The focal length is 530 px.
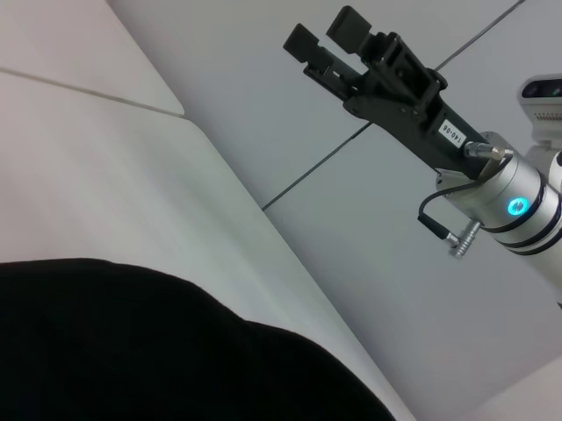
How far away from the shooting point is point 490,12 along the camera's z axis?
2.197ft

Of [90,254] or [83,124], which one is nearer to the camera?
[90,254]

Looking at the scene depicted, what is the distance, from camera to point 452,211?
707 mm

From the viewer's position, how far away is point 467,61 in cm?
68.2

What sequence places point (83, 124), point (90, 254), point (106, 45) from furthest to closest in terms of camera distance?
1. point (106, 45)
2. point (83, 124)
3. point (90, 254)

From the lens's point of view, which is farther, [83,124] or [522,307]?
[522,307]

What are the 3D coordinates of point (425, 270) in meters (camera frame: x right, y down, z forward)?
(0.203, 0.078, 0.727)

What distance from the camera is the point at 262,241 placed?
2.173ft

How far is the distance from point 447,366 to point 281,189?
0.33 m

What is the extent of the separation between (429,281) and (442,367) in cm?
11.8

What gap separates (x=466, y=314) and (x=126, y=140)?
48.9 cm

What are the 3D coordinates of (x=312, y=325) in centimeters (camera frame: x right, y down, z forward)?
(4.2, 13.0, 61.9)

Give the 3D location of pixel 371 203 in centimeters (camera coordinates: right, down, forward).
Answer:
(13.2, -1.4, 73.3)

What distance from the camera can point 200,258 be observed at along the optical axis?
1.623 feet

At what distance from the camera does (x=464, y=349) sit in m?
0.72

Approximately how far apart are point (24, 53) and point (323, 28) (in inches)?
15.38

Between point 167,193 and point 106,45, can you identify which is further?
point 106,45

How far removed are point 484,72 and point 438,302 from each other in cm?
30.5

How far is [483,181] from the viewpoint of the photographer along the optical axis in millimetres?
410

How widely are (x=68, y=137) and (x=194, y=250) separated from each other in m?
0.15

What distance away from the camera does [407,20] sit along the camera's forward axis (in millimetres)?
694

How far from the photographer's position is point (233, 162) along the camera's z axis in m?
0.77

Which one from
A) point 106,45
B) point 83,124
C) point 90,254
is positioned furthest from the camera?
point 106,45
